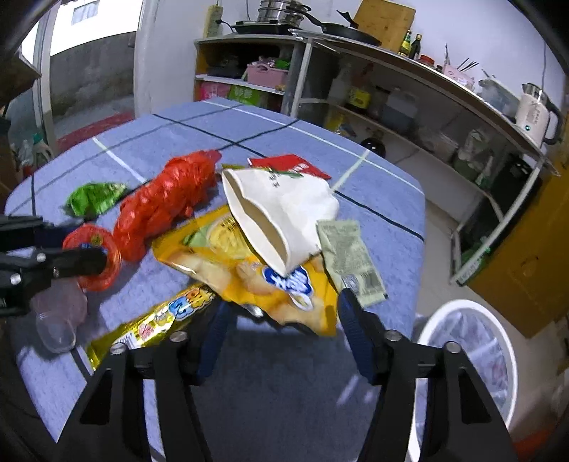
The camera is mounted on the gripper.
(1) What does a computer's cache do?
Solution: It keeps recently or often used data close at hand so it can be accessed faster.
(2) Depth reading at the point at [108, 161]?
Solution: Estimated at 9.1 in.
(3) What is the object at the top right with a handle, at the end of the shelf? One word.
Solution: Kettle
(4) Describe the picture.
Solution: Black gripper fingers reach over a cloth-covered table holding a pile of colourful packets, with kitchen shelves and a round white tub in the background.
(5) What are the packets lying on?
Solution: They are on a table covered with a blue cloth with a grid of lines.
